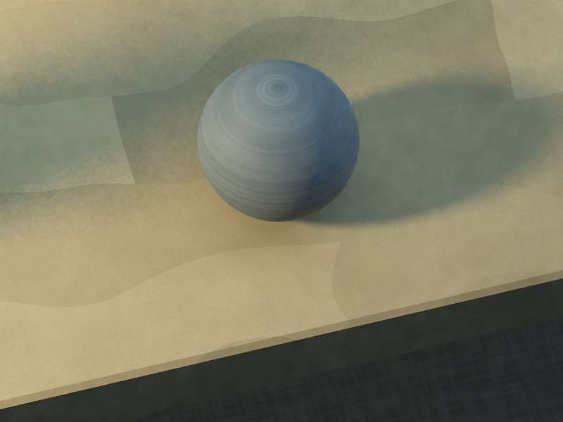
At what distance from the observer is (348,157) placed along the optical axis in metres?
0.56

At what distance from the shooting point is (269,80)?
556 millimetres

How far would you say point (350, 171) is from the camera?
0.57m

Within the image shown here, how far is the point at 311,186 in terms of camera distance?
0.56 m

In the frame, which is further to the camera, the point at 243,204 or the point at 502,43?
the point at 502,43

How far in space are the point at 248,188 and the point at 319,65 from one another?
0.10 meters

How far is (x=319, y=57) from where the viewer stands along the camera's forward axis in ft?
2.09

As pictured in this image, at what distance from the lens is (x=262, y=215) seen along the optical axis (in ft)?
1.86

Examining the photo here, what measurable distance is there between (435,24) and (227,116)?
12.7 centimetres

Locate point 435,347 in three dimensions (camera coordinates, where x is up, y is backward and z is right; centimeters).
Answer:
(-11.6, -140.4, 13.1)

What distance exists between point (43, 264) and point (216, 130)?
0.08m

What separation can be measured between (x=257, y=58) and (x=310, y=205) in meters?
0.10

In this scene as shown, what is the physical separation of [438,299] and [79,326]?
12.4cm

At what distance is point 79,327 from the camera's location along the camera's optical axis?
1.858 ft

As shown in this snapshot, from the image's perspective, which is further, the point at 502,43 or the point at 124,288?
the point at 502,43

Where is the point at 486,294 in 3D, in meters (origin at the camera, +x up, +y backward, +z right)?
(-0.029, -0.573, 0.071)

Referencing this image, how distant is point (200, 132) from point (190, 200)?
0.04m

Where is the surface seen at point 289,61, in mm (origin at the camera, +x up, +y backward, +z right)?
(52, -569, 3)

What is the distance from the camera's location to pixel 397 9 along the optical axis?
0.65 meters

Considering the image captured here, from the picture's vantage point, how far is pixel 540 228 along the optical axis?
0.59 metres
